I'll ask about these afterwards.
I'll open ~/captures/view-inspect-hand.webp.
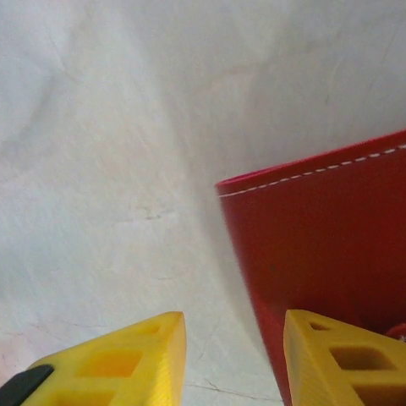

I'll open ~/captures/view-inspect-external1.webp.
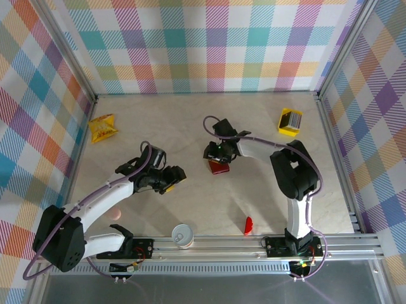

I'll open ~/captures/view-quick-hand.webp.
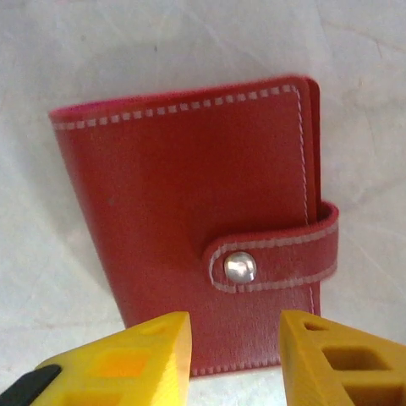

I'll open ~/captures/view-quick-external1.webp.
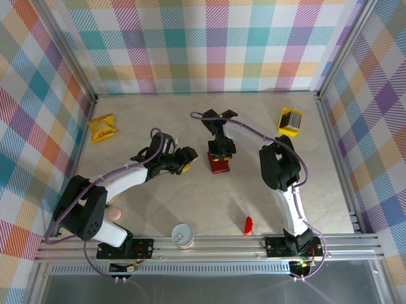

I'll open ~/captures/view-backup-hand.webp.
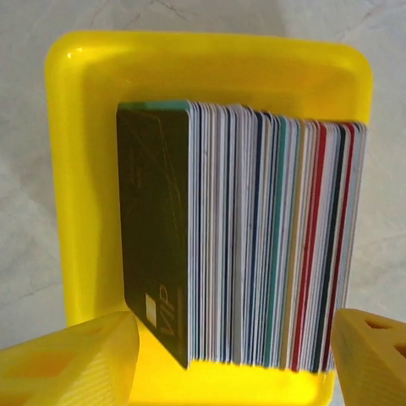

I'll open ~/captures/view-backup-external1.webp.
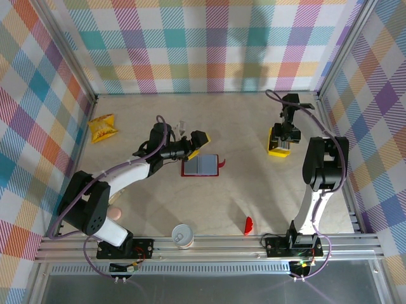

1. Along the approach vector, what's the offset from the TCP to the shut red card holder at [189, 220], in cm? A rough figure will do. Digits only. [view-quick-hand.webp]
2
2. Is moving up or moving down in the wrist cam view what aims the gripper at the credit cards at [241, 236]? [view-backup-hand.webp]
up
